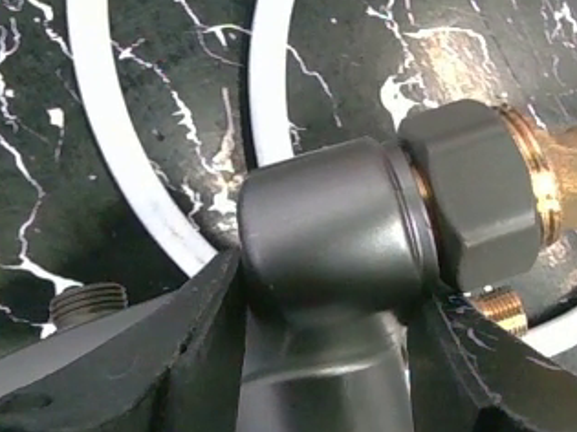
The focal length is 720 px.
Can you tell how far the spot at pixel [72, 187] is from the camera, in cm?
27 cm, roughly.
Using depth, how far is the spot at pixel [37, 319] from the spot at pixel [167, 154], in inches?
That's roughly 3 in.
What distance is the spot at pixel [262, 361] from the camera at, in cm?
I'd say 14 cm.
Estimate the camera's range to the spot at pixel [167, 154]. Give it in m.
0.28 m, roughly.
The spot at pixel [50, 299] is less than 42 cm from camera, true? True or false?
True
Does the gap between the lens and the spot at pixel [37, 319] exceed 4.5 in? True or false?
True
